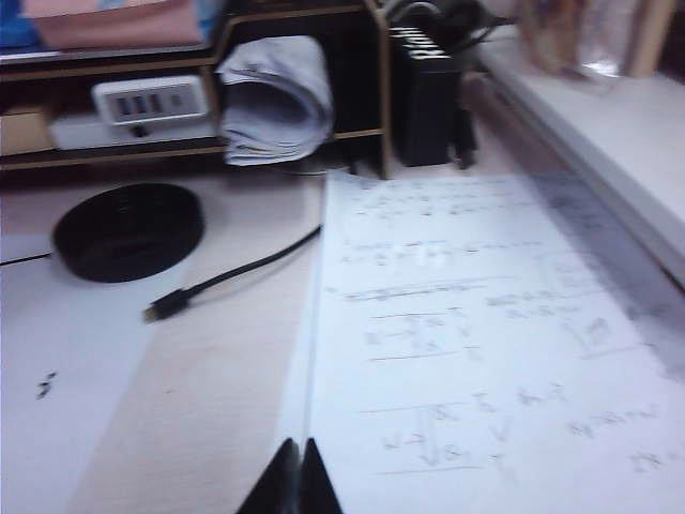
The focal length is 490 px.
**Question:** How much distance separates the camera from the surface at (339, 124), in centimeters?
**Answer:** ~39.2 centimeters

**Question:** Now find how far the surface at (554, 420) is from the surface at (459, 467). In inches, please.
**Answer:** ~2.0 inches

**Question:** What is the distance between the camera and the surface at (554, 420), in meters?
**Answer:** ~0.224 meters

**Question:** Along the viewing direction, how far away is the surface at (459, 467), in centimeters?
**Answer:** ~20.9 centimeters

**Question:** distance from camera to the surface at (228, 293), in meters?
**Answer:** ~0.304 meters

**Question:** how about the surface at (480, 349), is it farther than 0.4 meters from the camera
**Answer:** no

